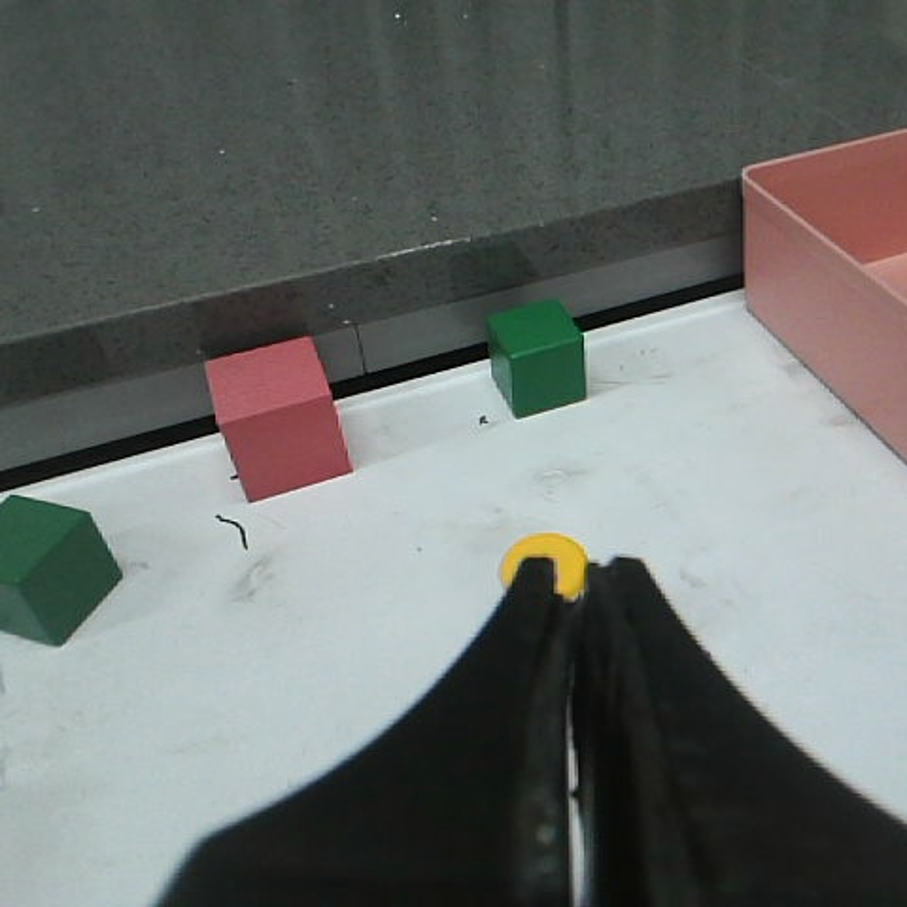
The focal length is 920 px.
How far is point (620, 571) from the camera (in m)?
0.116
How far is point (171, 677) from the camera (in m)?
0.440
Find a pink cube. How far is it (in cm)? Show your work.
Pixel: (276, 416)
Edge pixels: (257, 347), (297, 487)
Size in the image = sqrt((297 - 257)^2 + (487 - 347)^2) = 146 px
Real size ≈ 8.3 cm
Distance from the camera = focal length * real size / size in the image = 920 * 8.3 / 146 = 52.3 cm
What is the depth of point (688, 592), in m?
0.469
